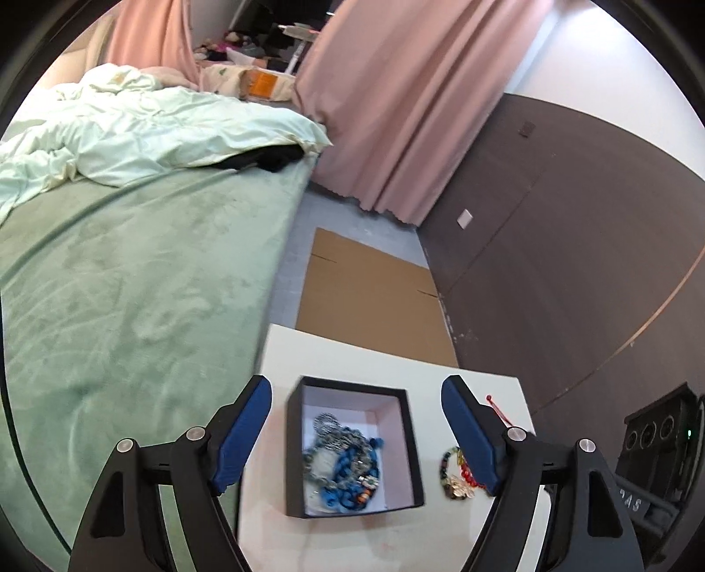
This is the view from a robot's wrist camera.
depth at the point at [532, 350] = 74.5 centimeters
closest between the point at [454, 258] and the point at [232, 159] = the point at [232, 159]
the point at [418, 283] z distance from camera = 135.4 centimeters
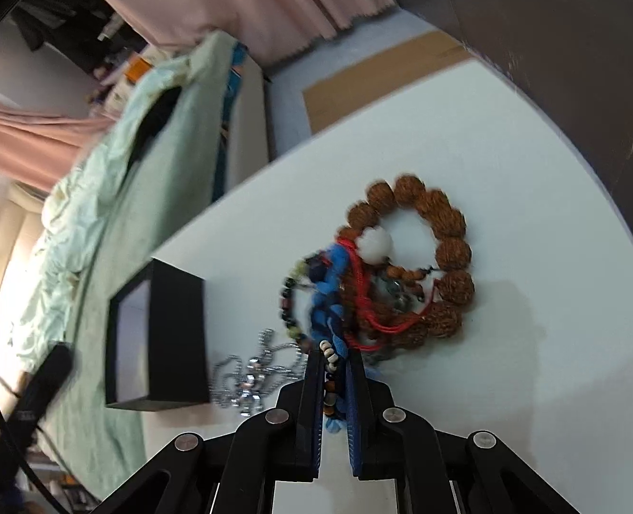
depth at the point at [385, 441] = 6.7 centimeters
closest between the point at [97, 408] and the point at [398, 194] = the point at [398, 194]
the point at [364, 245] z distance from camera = 14.3 centimeters
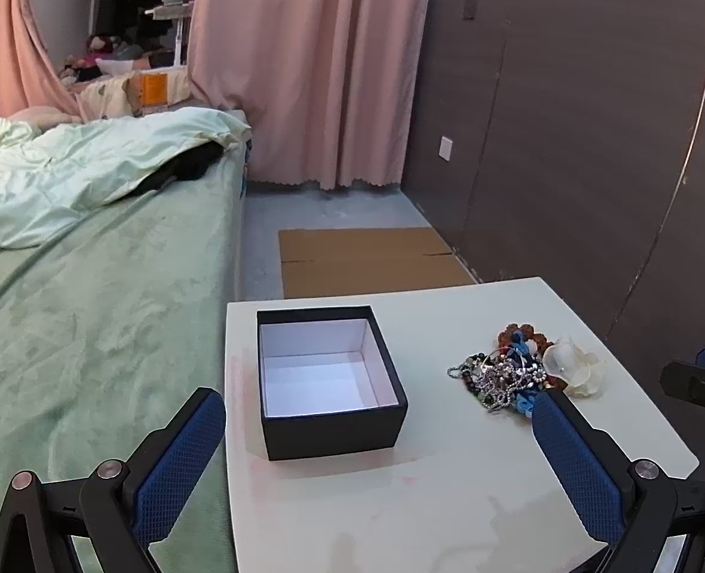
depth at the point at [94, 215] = 55.6 centimeters
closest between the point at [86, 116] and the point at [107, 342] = the point at [107, 342]
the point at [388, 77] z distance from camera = 148.6 centimeters
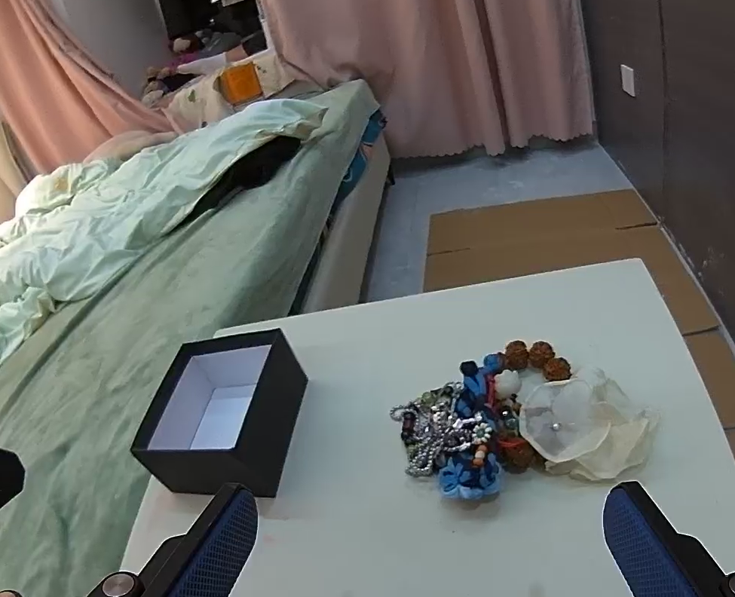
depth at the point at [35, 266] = 80.3 centimeters
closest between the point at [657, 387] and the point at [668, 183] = the point at [657, 387]
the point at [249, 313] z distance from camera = 59.2 centimeters
